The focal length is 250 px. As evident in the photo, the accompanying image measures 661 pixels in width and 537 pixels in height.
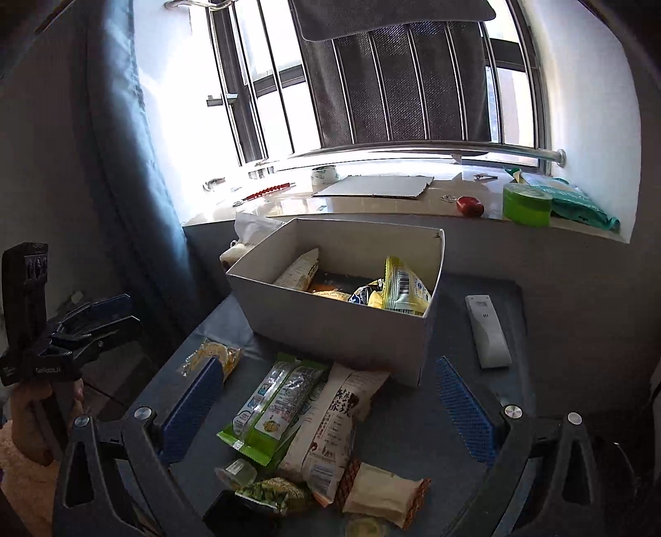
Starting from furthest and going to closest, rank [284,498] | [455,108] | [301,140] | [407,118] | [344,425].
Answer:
[301,140] → [407,118] → [455,108] → [344,425] → [284,498]

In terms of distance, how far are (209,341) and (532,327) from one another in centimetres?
66.7

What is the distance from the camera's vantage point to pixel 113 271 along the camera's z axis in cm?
75.3

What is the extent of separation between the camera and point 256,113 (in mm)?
824

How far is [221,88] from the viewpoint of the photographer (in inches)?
28.91

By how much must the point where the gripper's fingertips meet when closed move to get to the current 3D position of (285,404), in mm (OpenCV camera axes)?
(-46, 96, 132)

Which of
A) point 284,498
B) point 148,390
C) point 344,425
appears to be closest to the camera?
point 284,498

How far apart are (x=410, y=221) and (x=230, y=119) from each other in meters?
0.891

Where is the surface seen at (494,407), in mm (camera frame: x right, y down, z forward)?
(57, 41, 65)

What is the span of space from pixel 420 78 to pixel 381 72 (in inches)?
5.02

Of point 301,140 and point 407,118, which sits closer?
point 407,118

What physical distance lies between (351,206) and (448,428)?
1.422ft

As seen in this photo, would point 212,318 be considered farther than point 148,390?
Yes

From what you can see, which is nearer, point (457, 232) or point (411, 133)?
point (457, 232)

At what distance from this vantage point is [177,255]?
0.635 meters

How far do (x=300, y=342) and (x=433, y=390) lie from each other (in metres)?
0.189

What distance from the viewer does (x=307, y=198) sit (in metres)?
0.619

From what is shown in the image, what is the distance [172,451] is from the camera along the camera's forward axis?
0.061 m

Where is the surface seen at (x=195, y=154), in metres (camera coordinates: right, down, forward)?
(-0.457, -0.459, 0.722)

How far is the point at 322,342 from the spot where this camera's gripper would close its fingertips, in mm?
191

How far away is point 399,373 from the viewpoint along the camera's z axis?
27.7cm

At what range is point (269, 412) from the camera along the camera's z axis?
10.02 inches

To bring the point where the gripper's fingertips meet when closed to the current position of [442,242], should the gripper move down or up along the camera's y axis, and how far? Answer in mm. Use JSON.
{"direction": "up", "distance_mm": 98}

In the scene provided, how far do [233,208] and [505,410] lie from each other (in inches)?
30.97

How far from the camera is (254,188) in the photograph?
2.898ft

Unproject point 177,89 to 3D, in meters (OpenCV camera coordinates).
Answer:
(-0.506, -0.672, 0.564)

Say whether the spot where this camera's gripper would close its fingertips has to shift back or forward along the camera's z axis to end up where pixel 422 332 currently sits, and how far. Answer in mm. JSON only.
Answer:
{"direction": "forward", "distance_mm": 94}
